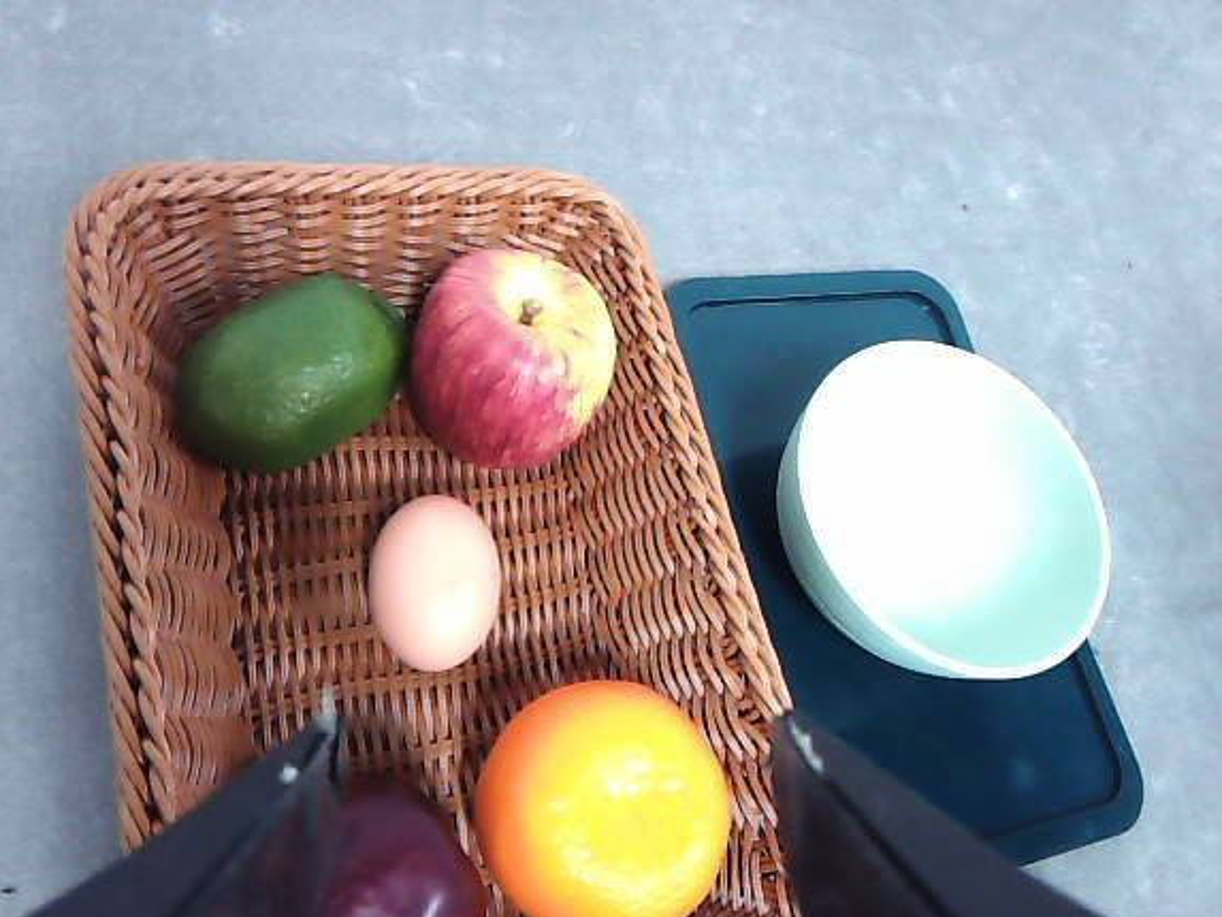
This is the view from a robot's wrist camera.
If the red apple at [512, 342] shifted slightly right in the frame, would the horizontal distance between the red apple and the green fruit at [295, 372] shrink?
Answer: no
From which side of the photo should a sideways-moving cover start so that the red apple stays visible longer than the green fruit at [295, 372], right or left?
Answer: left
